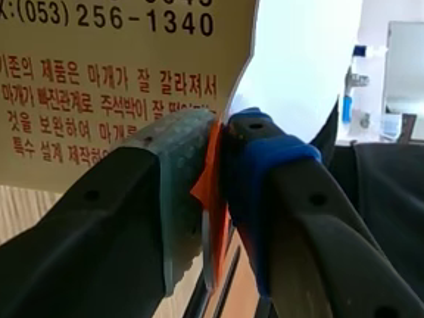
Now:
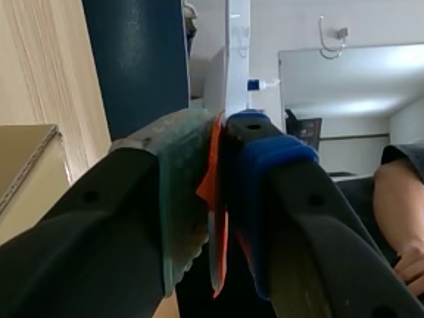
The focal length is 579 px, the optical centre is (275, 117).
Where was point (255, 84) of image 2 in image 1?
[362, 50]
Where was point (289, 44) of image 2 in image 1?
[400, 15]
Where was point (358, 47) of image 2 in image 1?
out of view
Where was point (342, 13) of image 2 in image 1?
out of view
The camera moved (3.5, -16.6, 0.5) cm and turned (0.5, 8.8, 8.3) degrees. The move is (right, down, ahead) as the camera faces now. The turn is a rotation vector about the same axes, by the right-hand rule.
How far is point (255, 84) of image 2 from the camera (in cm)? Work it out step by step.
Match in image 1: (362, 50)
Lens distortion: small
Corrected for the turn = (362, 50) rotated by (-0.5, -8.8, -8.3) degrees = (263, 50)
Shift in y = 50 - 84 = -34 px
Pixels from centre = 50 - 117 = -67 px
Depth = (focal length × move down - pixels from centre × move ahead) / shift = (579 × (-16.6) - (-67) × 0.5) / (-34) = (-9611.4 - (-33.5)) / (-34) = -9577.9 / (-34) = 281.7 cm
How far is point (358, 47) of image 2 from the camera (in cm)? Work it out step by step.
Match in image 1: out of view, so can't triangulate
Estimated depth ≈ 282.5 cm
